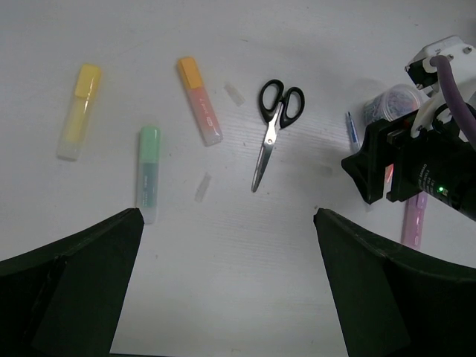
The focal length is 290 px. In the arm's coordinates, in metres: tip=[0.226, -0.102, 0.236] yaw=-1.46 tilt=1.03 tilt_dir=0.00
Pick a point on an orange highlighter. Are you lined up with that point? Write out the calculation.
Orange highlighter: at (199, 100)
Going straight down, the gripper lands at: (202, 219)
Gap right in the image ≈ -0.007 m
Gap up in the image ≈ 0.150 m
Image right, in the arm's axes = (cos(yaw), sin(yaw)) = (cos(-1.46), sin(-1.46)) = (0.111, -0.994)
Image up, in the arm's axes = (-sin(yaw), cos(yaw)) = (0.994, 0.111)
Move = gap right * image right + gap up * image up = -0.007 * (0.111, -0.994) + 0.150 * (0.994, 0.111) = (0.148, 0.024) m
New position = tip + move = (0.226, -0.102) + (0.148, 0.024) = (0.374, -0.078) m
Distance to move = sqrt(0.148^2 + 0.024^2) = 0.150 m
Lined up (within 0.02 m)? 0.150 >= 0.02, so no
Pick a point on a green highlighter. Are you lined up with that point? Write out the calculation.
Green highlighter: at (147, 175)
Going straight down, the gripper lands at: (202, 219)
Gap right in the image ≈ -0.068 m
Gap up in the image ≈ 0.052 m
Image right, in the arm's axes = (cos(yaw), sin(yaw)) = (cos(-1.46), sin(-1.46)) = (0.111, -0.994)
Image up, in the arm's axes = (-sin(yaw), cos(yaw)) = (0.994, 0.111)
Move = gap right * image right + gap up * image up = -0.068 * (0.111, -0.994) + 0.052 * (0.994, 0.111) = (0.044, 0.073) m
New position = tip + move = (0.226, -0.102) + (0.044, 0.073) = (0.270, -0.029) m
Distance to move = sqrt(0.044^2 + 0.073^2) = 0.085 m
Lined up (within 0.02 m)? 0.085 >= 0.02, so no
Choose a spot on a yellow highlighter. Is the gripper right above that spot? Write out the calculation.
Yellow highlighter: at (78, 111)
Going straight down, the gripper lands at: (202, 219)
Gap right in the image ≈ -0.152 m
Gap up in the image ≈ 0.127 m
Image right, in the arm's axes = (cos(yaw), sin(yaw)) = (cos(-1.46), sin(-1.46)) = (0.111, -0.994)
Image up, in the arm's axes = (-sin(yaw), cos(yaw)) = (0.994, 0.111)
Move = gap right * image right + gap up * image up = -0.152 * (0.111, -0.994) + 0.127 * (0.994, 0.111) = (0.109, 0.165) m
New position = tip + move = (0.226, -0.102) + (0.109, 0.165) = (0.335, 0.063) m
Distance to move = sqrt(0.109^2 + 0.165^2) = 0.198 m
Lined up (within 0.02 m)? 0.198 >= 0.02, so no
